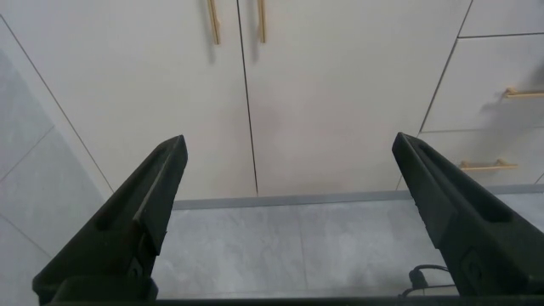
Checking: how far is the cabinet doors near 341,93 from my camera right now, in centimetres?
Depth: 59.5 centimetres.
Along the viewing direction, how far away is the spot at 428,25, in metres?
That's 0.508 metres.
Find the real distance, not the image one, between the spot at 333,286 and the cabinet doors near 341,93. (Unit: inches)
Estimated: 19.4 inches.
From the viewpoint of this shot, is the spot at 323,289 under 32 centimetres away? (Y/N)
N
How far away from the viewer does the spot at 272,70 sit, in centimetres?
Looks like 54.9 centimetres.
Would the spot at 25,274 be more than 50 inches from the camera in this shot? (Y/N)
N
